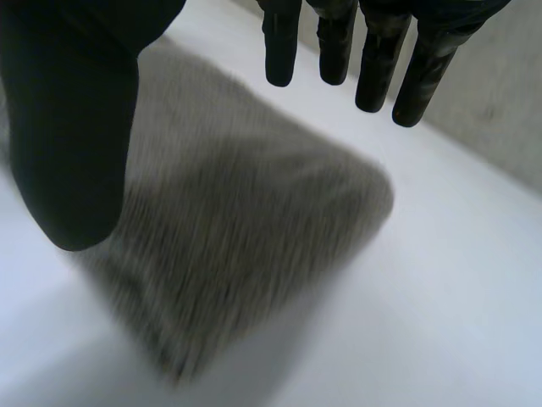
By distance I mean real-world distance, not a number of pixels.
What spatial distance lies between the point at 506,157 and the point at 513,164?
1.7cm

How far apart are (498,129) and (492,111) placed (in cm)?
3.3

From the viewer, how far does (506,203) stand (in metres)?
0.525

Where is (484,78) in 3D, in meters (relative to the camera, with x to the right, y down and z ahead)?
(0.383, -0.216, 0.583)

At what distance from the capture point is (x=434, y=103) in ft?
2.095

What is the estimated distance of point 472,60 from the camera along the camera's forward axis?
587 mm

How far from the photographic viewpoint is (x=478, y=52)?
578mm

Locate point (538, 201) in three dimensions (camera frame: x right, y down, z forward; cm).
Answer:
(45.9, 0.1, 56.1)

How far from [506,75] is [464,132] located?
0.362ft

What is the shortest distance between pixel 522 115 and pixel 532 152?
0.065m

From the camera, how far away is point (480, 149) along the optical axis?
61.3 cm

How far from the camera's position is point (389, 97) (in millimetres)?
683

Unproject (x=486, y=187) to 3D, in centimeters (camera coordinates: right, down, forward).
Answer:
(35.8, -2.1, 54.2)

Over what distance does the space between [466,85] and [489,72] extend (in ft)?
0.128

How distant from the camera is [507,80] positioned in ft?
1.853

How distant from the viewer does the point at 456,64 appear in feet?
1.973

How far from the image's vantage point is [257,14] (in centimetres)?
79.5
